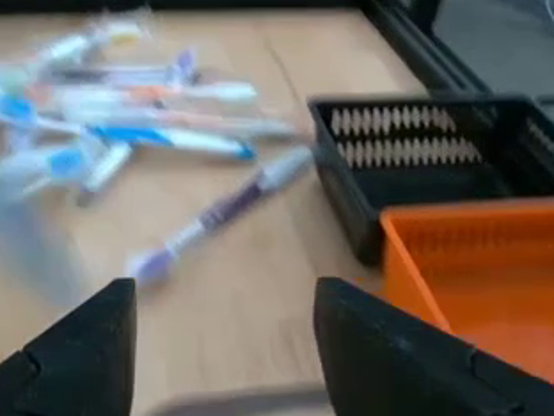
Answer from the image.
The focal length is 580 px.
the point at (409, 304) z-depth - 285 mm.
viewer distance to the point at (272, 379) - 283 mm.
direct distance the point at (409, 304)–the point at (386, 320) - 204 mm.
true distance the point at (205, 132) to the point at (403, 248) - 192 mm.
